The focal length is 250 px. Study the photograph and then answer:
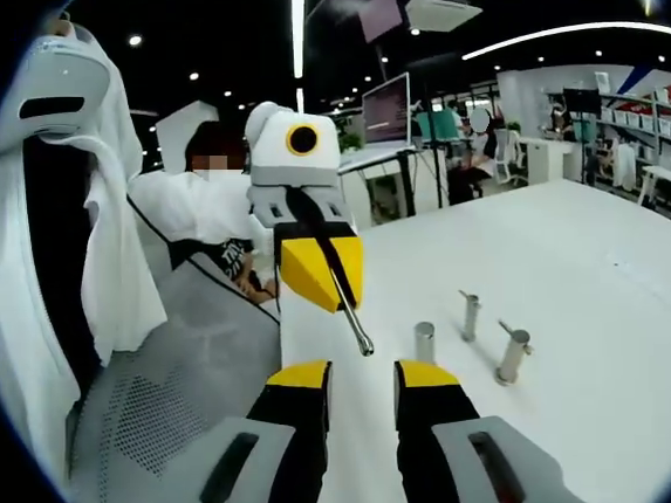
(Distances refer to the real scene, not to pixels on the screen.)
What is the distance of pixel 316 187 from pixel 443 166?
2.182m

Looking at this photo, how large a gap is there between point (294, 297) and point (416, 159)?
2.011 meters

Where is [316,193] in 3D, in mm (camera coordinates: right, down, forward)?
(-16, -49, 207)

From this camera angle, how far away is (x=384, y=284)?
401 millimetres

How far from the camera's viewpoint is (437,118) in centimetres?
159.7

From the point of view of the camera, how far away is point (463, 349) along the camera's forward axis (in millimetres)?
243

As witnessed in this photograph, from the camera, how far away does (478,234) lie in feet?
1.558

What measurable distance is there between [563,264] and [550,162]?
319.0 centimetres

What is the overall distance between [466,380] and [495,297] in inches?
5.86

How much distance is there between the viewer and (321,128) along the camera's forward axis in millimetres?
184

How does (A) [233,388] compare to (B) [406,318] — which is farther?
(B) [406,318]

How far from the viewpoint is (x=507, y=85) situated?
12.127ft

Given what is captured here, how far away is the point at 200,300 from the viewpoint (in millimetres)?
280

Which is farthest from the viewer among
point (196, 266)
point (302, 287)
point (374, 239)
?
point (374, 239)

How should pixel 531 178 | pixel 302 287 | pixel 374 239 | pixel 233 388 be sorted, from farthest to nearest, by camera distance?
1. pixel 531 178
2. pixel 374 239
3. pixel 233 388
4. pixel 302 287

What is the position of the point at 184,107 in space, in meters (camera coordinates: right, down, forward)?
(-2.806, -2.622, 3.343)

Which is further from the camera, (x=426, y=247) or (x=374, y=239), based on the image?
(x=374, y=239)

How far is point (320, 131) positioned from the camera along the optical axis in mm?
185

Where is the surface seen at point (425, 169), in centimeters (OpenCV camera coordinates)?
(80.3, -74.6, 204.2)

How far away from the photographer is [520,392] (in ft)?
0.538

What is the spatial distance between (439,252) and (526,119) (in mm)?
5832

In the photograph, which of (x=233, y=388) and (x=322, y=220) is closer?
(x=322, y=220)

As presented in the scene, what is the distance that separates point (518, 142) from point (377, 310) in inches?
142.94
